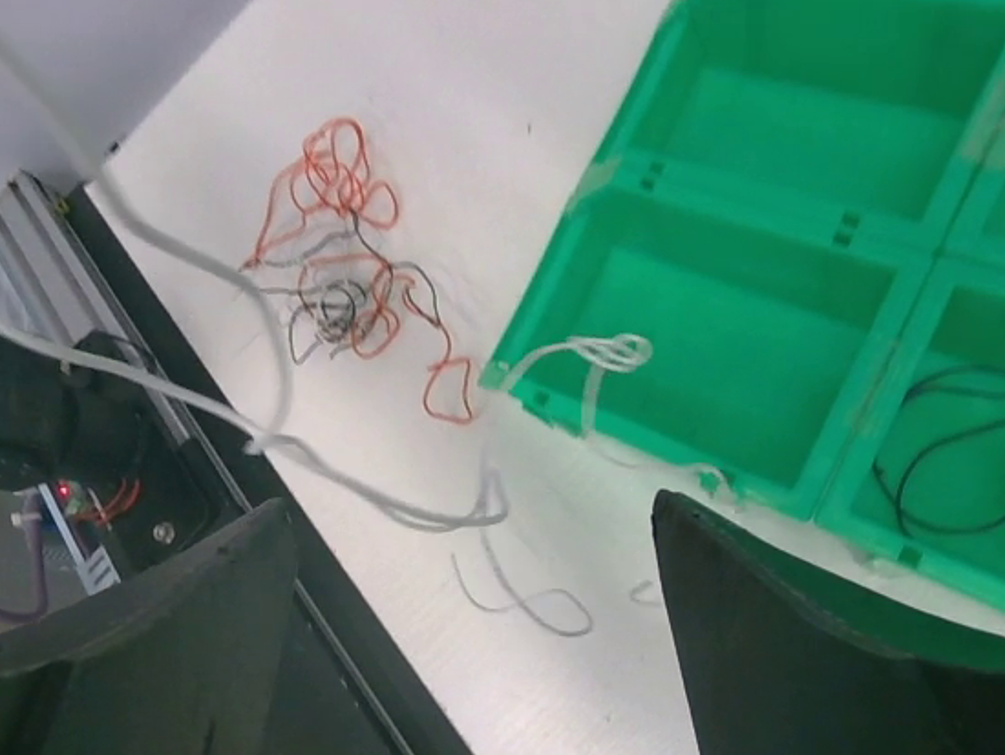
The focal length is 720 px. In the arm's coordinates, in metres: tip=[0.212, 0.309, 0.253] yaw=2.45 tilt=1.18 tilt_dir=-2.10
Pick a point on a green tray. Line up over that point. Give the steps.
Green tray: pixel (826, 99)
Where the gripper would land: (645, 578)
Gap right in the picture ≈ 0.114 m
Gap up in the picture ≈ 0.253 m
Picture right, in the arm's axes = (cos(yaw), sin(yaw)) = (cos(2.45), sin(2.45)) = (-0.770, 0.638)
Picture up, in the arm's axes = (-sin(yaw), cos(yaw)) = (-0.638, -0.770)
Move = gap right × picture right + gap up × picture up = 0.114 × (-0.770, 0.638) + 0.253 × (-0.638, -0.770) = (-0.249, -0.122) m
New position = tip + move = (0.212, 0.309) + (-0.249, -0.122) = (-0.037, 0.187) m
Distance to move = √((-0.249)² + (-0.122)²) = 0.277 m
Already lined up (within 0.02 m)? 0.277 ≥ 0.02, so no
